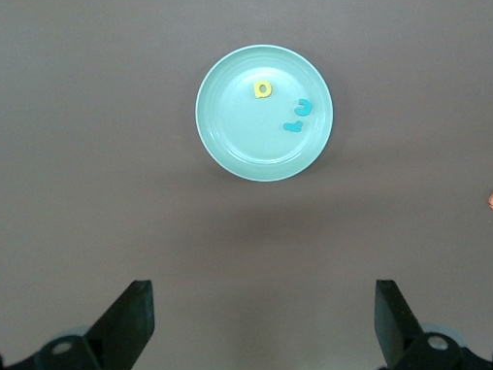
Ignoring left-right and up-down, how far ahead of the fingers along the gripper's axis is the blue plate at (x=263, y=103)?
Around 40.3 cm forward.
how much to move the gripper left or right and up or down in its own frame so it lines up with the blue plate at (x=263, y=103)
It's 2.9 cm left and 9.0 cm up in the gripper's frame.
